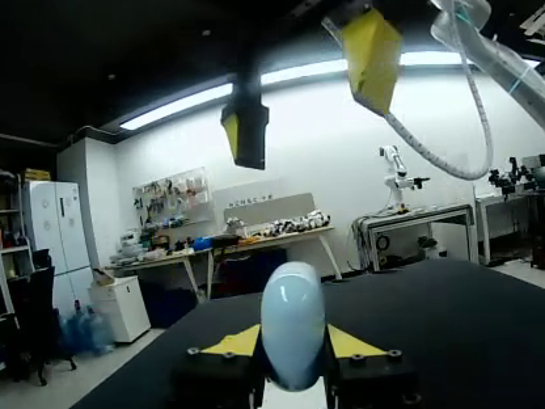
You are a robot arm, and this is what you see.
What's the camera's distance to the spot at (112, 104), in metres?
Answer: Somewhere near 3.204 m.
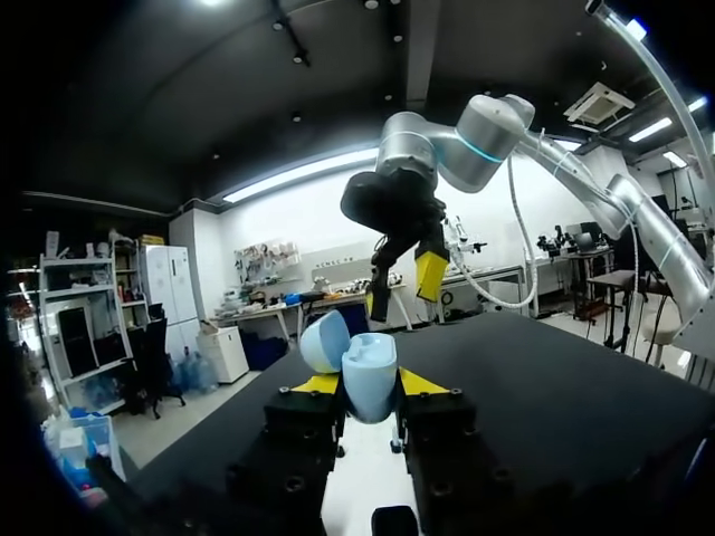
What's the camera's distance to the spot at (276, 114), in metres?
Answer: Somewhere near 2.445 m.
